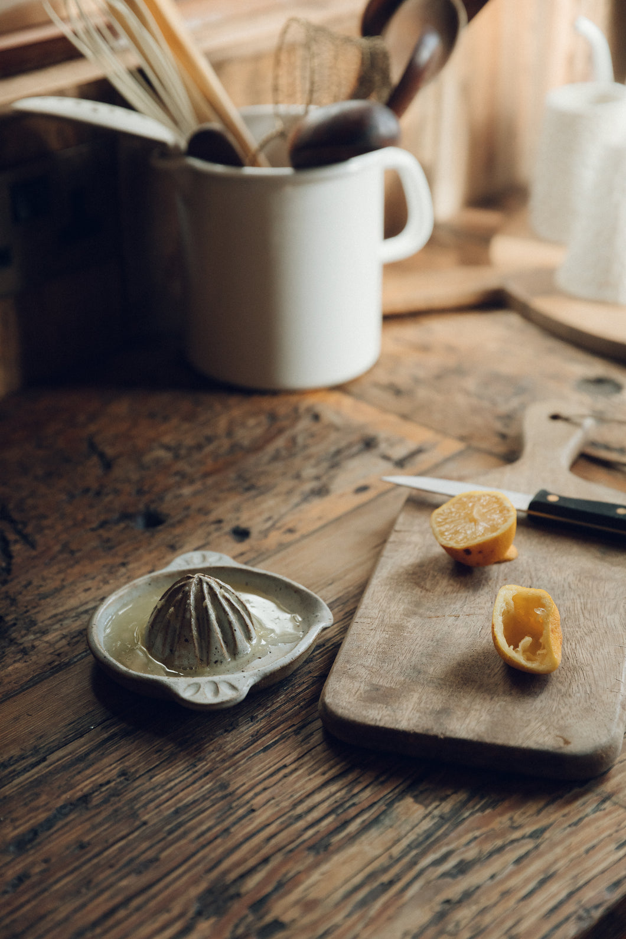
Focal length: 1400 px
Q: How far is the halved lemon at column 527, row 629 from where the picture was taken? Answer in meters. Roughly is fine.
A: 0.74 meters.
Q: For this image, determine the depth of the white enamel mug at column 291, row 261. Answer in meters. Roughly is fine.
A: 0.95 meters.
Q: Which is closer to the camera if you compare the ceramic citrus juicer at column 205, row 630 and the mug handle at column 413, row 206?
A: The ceramic citrus juicer.
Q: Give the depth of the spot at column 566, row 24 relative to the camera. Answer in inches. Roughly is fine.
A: 51 inches.
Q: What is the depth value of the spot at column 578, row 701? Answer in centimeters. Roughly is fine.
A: 71 centimeters.
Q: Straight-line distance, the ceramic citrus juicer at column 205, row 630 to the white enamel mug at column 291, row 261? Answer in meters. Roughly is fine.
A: 0.32 meters.
